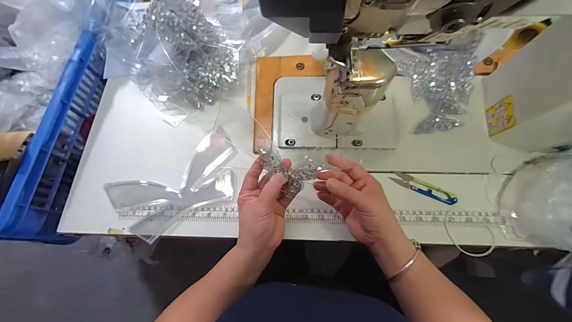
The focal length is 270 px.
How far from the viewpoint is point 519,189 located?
1.336 feet

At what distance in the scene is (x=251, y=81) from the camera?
54.1 cm

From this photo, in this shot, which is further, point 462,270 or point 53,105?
point 462,270

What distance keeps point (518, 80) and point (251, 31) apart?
44.2 cm

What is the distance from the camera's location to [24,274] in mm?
1169

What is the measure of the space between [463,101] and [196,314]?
527mm

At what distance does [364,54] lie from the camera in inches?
12.39

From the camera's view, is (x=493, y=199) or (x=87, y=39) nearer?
(x=493, y=199)

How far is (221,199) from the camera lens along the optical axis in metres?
0.458

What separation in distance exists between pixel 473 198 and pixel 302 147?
11.28 inches

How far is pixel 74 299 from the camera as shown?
1.136 m

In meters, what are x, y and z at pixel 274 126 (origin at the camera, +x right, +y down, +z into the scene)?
(-0.021, -0.061, 0.490)

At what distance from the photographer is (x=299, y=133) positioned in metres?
0.477

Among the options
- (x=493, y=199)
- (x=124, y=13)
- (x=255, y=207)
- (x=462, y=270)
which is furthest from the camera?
(x=462, y=270)

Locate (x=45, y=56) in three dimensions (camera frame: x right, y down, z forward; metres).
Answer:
(-0.425, -0.184, 0.483)

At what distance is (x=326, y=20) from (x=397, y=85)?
34.6 centimetres

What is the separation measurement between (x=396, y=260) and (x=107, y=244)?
1251 mm

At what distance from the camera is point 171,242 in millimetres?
1156

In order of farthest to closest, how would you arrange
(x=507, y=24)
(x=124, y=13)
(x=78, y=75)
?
(x=124, y=13), (x=78, y=75), (x=507, y=24)

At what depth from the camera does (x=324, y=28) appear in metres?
0.197

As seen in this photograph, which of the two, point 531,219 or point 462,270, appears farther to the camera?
point 462,270

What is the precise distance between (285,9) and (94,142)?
0.485m

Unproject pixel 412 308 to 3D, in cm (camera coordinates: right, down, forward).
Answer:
(16.0, 18.6, 34.6)
